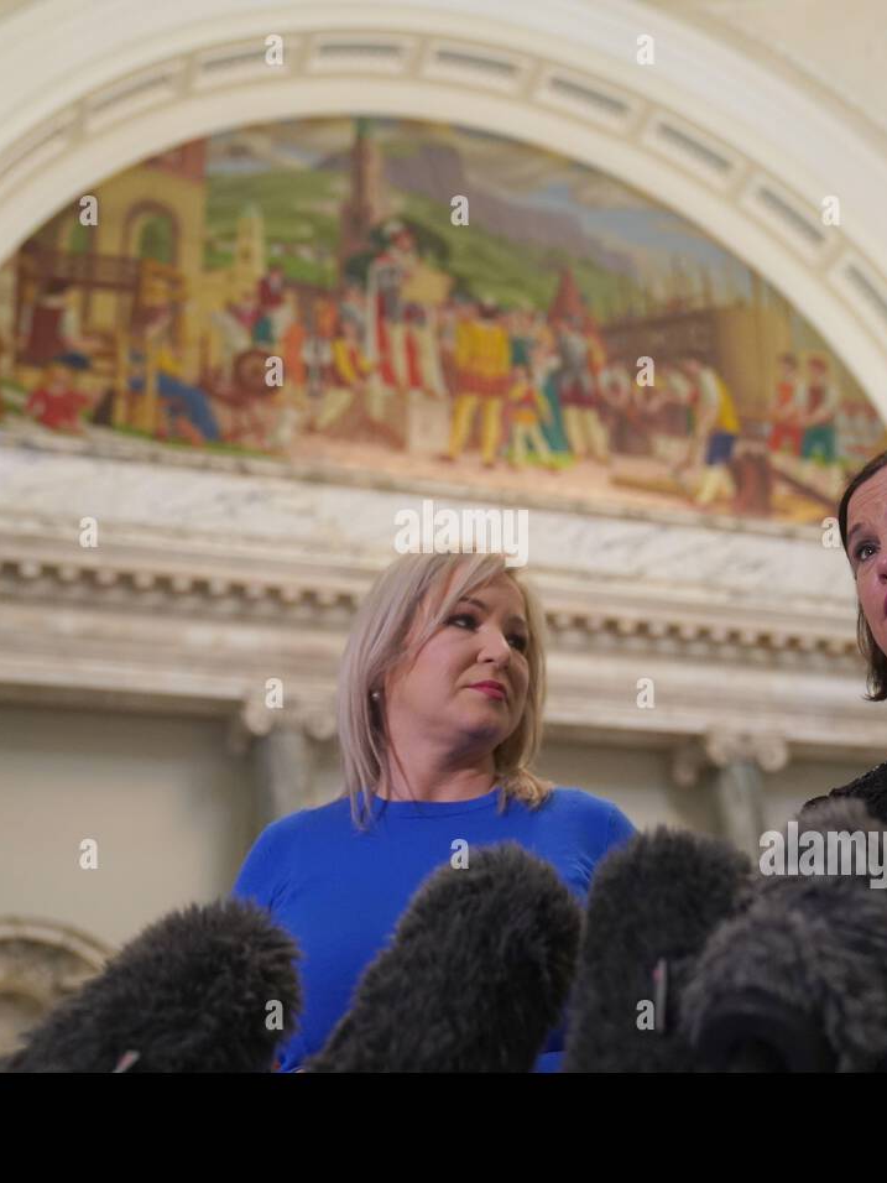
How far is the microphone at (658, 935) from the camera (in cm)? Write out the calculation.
Edge pixels: (689, 831), (610, 1072)
Physical size across the line of sight: about 17.4 cm
Apparent size = sqrt((689 - 610)^2 + (1072 - 831)^2) = 254 px
Focal length: about 1500 px
Depth = focal length * physical size / apparent size = 1500 * 17.4 / 254 = 102.8 cm
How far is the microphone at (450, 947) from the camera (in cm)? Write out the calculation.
Edge pixels: (517, 847), (367, 1073)
Physical size across the line of sight: about 20.9 cm
Apparent size = sqrt((517 - 367)^2 + (1073 - 847)^2) = 271 px
Depth = focal length * physical size / apparent size = 1500 * 20.9 / 271 = 115.7 cm
